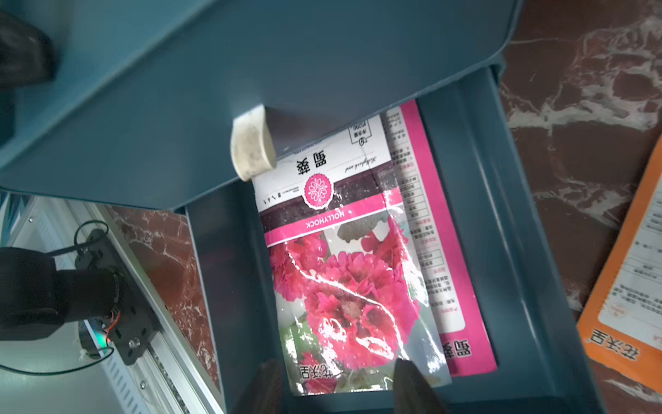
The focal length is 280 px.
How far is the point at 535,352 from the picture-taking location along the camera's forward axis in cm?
15.8

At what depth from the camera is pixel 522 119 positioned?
9.23 inches

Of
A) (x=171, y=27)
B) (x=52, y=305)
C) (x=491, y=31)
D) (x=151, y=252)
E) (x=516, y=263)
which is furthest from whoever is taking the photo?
(x=151, y=252)

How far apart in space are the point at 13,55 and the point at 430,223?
194 mm

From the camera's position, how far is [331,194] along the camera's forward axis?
19.6 cm

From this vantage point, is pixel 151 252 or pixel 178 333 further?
pixel 151 252

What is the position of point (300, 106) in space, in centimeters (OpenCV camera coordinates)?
(-1.1, -3.5, 10.6)

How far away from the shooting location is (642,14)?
0.212 metres

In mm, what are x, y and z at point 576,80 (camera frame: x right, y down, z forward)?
(197, -94, 223)

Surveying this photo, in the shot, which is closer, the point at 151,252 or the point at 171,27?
the point at 171,27

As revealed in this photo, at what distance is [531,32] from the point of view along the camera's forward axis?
0.240 metres

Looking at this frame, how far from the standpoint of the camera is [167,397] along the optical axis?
1.134 feet

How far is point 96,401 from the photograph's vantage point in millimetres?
394

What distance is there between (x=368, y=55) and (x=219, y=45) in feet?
0.146

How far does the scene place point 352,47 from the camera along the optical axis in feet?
0.283

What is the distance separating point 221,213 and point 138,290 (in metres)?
0.281

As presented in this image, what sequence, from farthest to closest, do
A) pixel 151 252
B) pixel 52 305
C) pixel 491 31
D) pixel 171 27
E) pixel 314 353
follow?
pixel 151 252, pixel 52 305, pixel 314 353, pixel 491 31, pixel 171 27

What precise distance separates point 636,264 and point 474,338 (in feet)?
0.444

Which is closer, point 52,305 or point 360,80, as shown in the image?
point 360,80

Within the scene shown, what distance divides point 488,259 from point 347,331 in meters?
0.100

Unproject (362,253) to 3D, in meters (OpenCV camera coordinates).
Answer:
(0.021, 0.029, 0.184)

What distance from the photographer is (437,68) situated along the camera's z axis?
4.13 inches

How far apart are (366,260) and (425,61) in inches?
4.58
